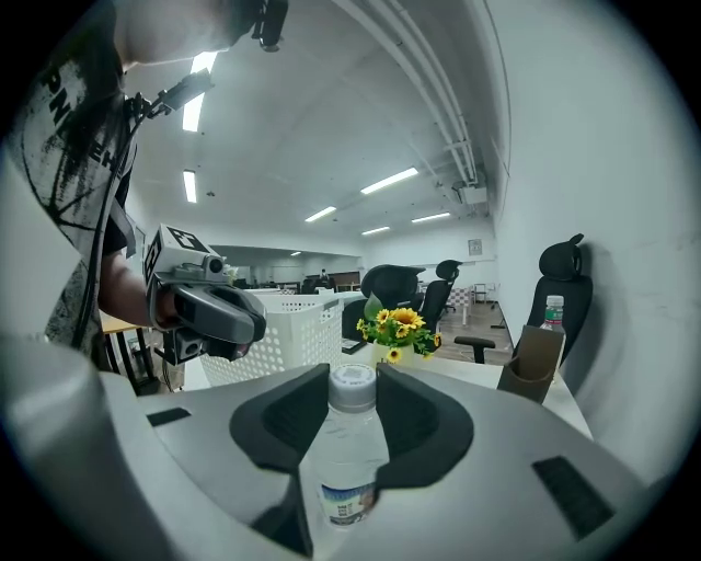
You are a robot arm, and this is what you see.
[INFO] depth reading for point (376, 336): 47 centimeters.
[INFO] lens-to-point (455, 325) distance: 318 centimeters.
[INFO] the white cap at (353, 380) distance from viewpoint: 10 centimeters.
